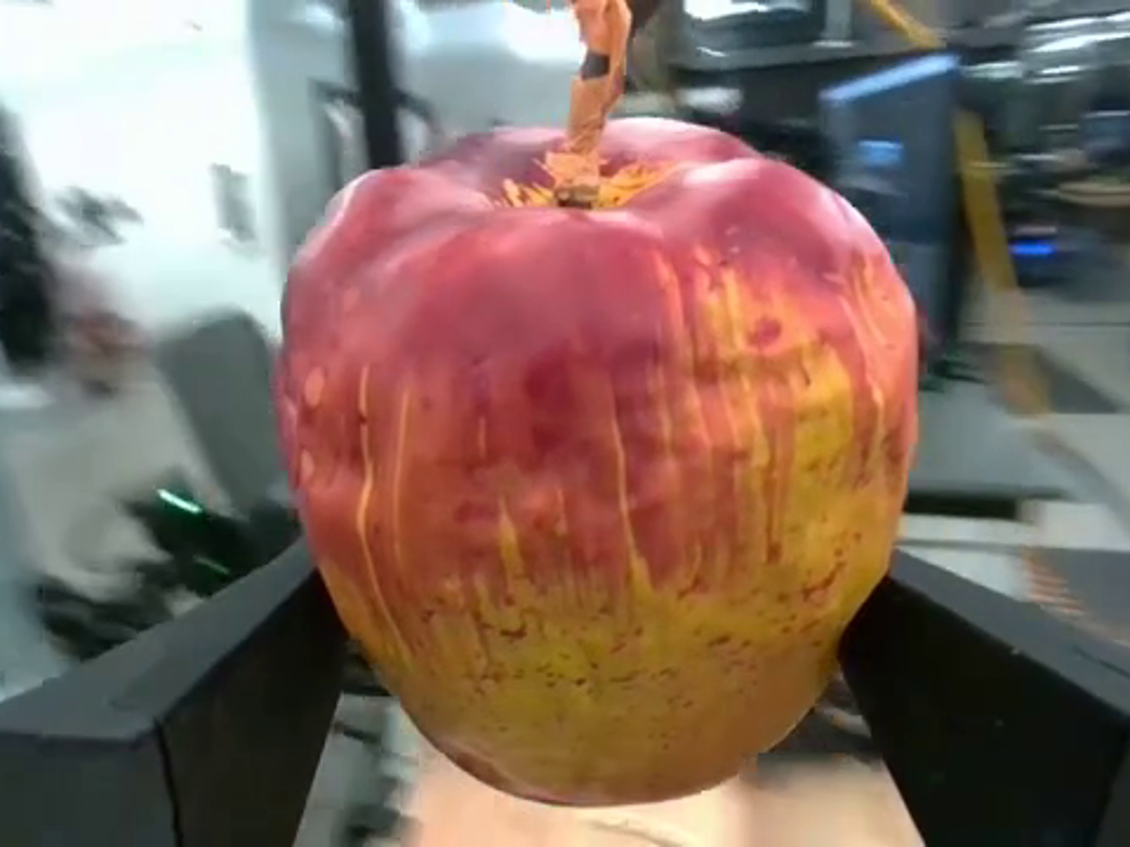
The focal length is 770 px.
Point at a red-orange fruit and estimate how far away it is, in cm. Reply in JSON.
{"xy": [596, 389], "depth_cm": 6.8}
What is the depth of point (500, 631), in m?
0.076
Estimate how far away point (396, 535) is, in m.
0.074
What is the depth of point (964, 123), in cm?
90.7
